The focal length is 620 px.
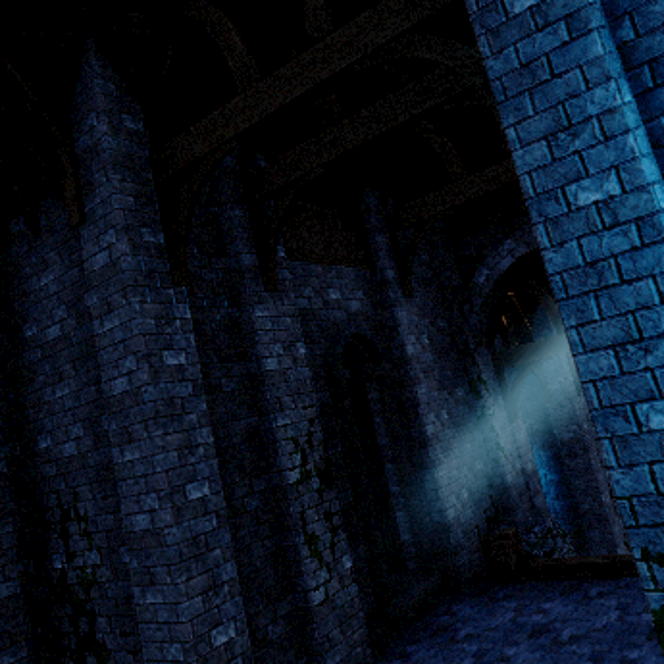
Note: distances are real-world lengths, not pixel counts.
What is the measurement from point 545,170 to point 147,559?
5.56 meters

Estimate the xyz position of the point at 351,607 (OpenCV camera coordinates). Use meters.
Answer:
(0.26, 3.61, 8.45)

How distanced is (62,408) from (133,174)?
3.24 meters

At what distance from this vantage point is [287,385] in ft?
28.1

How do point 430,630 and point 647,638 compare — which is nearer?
point 647,638

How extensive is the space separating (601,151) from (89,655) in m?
8.03

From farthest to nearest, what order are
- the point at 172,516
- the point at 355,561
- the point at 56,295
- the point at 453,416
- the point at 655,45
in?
the point at 453,416, the point at 355,561, the point at 56,295, the point at 172,516, the point at 655,45

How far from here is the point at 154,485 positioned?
6684 millimetres

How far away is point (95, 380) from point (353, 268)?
5107 millimetres

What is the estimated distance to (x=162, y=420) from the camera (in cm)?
681

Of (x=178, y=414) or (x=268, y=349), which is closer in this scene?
(x=178, y=414)

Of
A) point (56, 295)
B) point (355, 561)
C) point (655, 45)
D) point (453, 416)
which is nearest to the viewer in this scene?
point (655, 45)

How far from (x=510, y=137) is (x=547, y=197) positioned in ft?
1.71

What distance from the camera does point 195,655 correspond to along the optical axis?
645cm

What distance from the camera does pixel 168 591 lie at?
6578mm

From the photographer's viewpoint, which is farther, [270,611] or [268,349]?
[268,349]

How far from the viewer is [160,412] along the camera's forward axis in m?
6.81

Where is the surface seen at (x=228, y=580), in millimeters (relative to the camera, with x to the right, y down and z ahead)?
(-1132, 2683, 6985)

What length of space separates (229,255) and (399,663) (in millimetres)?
6009

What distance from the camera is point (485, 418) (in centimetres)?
1359

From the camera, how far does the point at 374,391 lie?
35.2 feet

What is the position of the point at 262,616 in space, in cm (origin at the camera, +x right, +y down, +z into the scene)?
(-82, 335, 762)

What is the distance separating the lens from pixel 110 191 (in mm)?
7077
